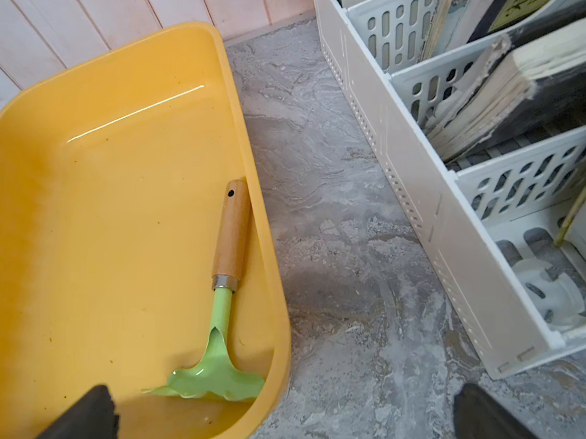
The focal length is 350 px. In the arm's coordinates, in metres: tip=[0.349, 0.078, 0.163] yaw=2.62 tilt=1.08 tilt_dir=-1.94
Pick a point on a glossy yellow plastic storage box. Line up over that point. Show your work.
Glossy yellow plastic storage box: pixel (73, 302)
Spot straight below the gripper: (355, 436)
Error right in the picture ~ -0.232 m
Error up in the picture ~ 0.091 m
Picture right, in the arm's axes = (cos(yaw), sin(yaw)) = (cos(2.62), sin(2.62)) = (-0.867, 0.498)
Picture up, in the arm's axes = (-sin(yaw), cos(yaw)) = (-0.498, -0.867)
Move = error right * picture right + error up * picture up = -0.232 * (-0.867, 0.498) + 0.091 * (-0.498, -0.867) = (0.156, -0.194) m
New position = tip + move = (0.349, 0.078) + (0.156, -0.194) = (0.505, -0.116) m
Length of the move = sqrt(0.156**2 + (-0.194)**2) = 0.249 m
Lined up before moving (within 0.02 m)? 0.249 >= 0.02, so no
